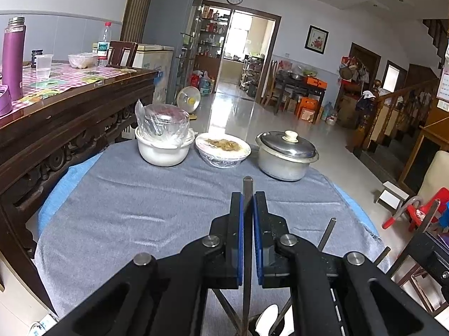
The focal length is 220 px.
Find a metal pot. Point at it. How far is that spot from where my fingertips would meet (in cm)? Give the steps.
Where the fingertips would meet: pixel (244, 198), depth ≈ 13.1 cm
Metal pot: pixel (287, 155), depth ≈ 65.2 cm
Forward = object depth - fingertip depth = 65.2 - 13.1 = 52.1 cm
Right of the fingertips ≈ 13.0 cm
Down from the fingertips ≈ 0.6 cm
Straight-line distance = √(forward² + right² + down²) = √(52.1² + 13.0² + 0.6²) = 53.7 cm
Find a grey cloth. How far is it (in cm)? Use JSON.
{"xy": [129, 206], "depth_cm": 42.3}
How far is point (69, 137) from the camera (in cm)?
43.0
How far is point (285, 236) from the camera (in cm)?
8.0
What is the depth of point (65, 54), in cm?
122.5
